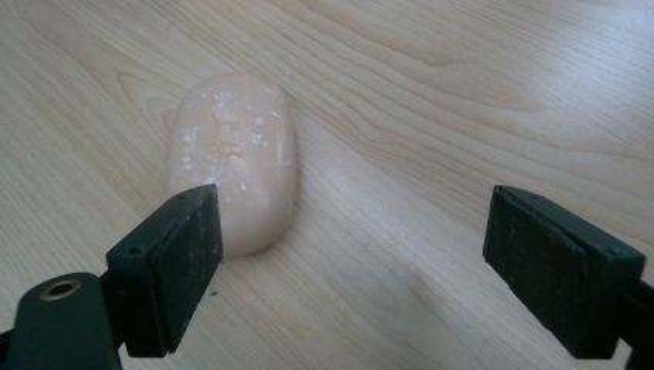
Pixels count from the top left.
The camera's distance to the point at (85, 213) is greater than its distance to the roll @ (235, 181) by 3 cm.
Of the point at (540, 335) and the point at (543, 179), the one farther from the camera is the point at (543, 179).
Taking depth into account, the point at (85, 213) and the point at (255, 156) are 9 cm apart.
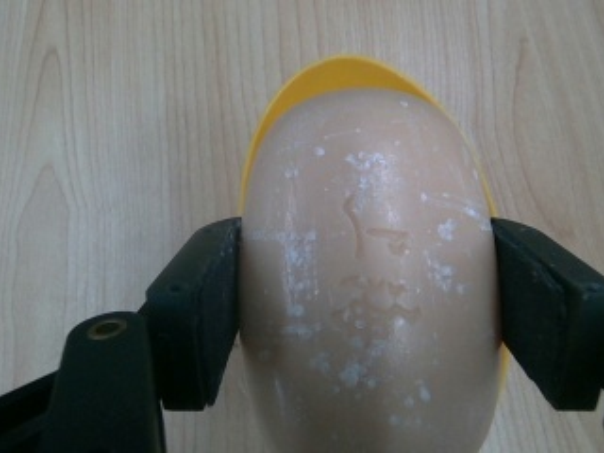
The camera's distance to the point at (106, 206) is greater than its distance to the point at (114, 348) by 12 cm.
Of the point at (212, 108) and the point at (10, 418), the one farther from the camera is the point at (212, 108).
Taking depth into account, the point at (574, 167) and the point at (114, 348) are 19 cm apart.
